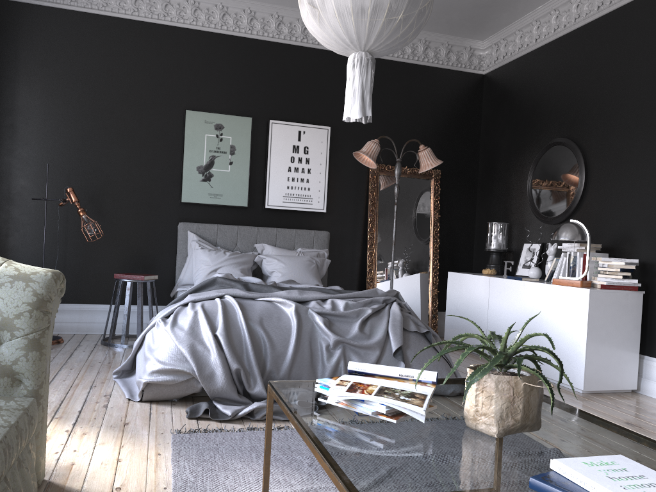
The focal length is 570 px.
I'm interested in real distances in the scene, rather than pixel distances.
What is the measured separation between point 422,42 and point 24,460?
6622mm

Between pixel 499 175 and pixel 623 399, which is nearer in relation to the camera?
pixel 623 399

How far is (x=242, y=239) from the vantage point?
21.6ft

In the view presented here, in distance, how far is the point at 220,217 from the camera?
21.9 ft

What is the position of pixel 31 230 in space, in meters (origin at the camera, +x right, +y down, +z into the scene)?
(-3.19, -0.29, 6.12)

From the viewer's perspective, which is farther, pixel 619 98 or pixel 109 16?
pixel 109 16

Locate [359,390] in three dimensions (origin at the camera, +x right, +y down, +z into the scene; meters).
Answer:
(0.10, 0.43, 1.84)

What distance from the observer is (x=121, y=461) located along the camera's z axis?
2.81 m

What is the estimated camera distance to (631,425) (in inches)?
154

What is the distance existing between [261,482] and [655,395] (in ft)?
12.1

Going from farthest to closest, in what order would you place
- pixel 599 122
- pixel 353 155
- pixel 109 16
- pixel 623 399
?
pixel 353 155 → pixel 109 16 → pixel 599 122 → pixel 623 399

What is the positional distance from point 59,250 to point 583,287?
209 inches

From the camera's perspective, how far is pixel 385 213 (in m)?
7.19

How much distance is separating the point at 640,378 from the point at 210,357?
3670 millimetres

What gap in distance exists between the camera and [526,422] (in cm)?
174

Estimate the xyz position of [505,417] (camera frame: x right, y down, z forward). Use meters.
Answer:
(0.54, 0.48, 1.72)

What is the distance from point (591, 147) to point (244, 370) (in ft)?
13.4

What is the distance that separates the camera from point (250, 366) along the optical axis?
152 inches

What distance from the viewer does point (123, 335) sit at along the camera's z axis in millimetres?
5637

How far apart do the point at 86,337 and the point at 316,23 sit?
4.41 m

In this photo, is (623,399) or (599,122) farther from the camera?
(599,122)

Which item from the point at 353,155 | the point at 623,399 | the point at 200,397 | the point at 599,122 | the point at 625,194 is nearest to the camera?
the point at 200,397

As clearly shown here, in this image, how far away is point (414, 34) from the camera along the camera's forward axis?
10.6ft
